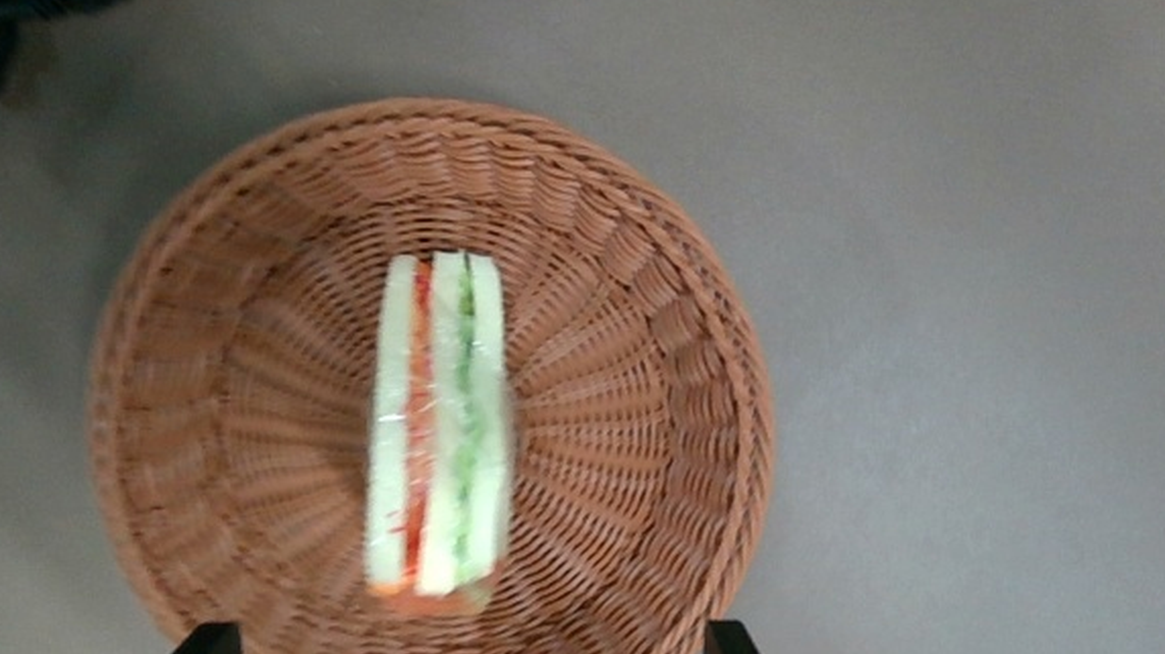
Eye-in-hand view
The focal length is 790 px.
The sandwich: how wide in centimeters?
Approximately 5.7 centimetres.
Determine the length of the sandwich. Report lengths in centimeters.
Looks like 14.4 centimetres.
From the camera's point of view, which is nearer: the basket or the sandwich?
Pretty sure it's the sandwich.
